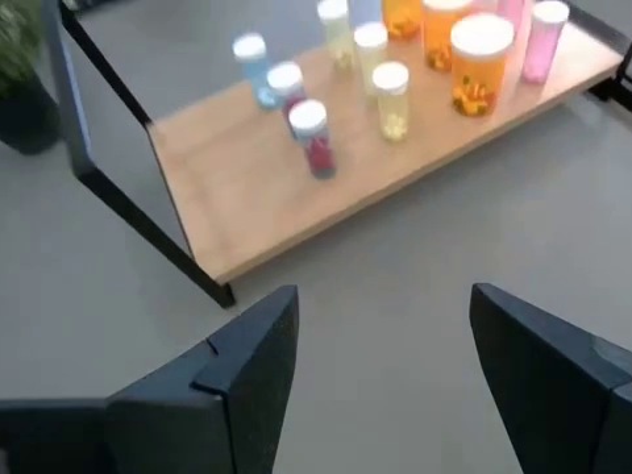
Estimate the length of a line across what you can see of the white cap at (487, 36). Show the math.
Actual span ≈ 4.9 cm
Opposite edges: (450, 36), (512, 36)
Span in pixels = 512 - 450 = 62 px
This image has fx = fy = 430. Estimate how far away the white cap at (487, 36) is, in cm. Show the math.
Depth = focal length · actual span / span in pixels = 430 · 4.9 / 62 = 34.0 cm
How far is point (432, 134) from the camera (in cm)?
38.4
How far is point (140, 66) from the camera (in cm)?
62.9
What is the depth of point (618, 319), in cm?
31.3
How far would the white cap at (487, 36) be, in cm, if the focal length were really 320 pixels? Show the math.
Depth = focal length · actual span / span in pixels = 320 · 4.9 / 62 = 25.3 cm
